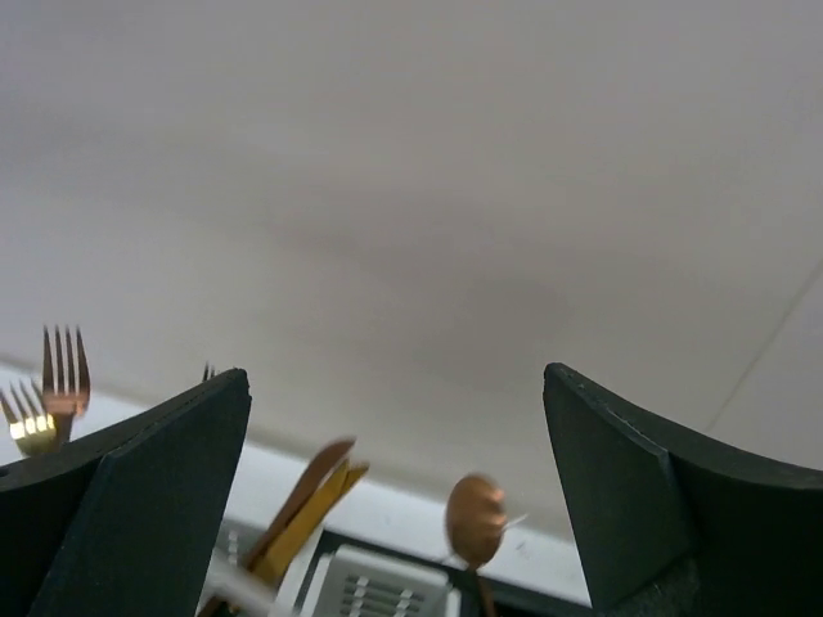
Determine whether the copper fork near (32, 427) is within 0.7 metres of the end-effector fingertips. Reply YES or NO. YES
